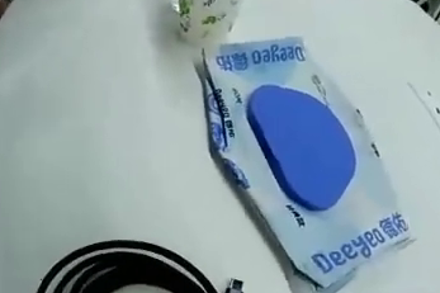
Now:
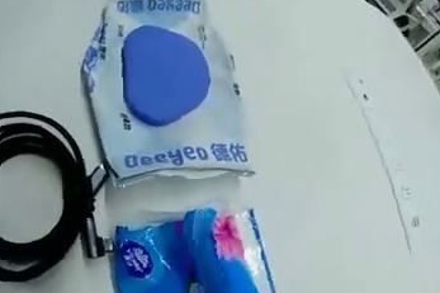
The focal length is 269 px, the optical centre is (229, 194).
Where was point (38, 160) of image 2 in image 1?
[147, 290]
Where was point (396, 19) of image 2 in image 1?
out of view
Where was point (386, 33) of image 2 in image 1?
[420, 22]
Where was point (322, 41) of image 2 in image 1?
[383, 55]
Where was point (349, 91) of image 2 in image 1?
[424, 109]
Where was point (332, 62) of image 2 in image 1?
[401, 79]
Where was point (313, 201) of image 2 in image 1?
[427, 250]
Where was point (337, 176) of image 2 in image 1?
out of view
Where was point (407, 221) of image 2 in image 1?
out of view
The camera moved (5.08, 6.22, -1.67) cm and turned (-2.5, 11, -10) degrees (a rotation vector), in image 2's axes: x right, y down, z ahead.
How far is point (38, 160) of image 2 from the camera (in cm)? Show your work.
In image 1: (147, 290)
Lens distortion: too large to triangulate
Estimated depth ~ 15.1 cm
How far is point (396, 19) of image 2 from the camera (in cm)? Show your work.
In image 1: out of view, so can't triangulate
Estimated depth ~ 197.5 cm
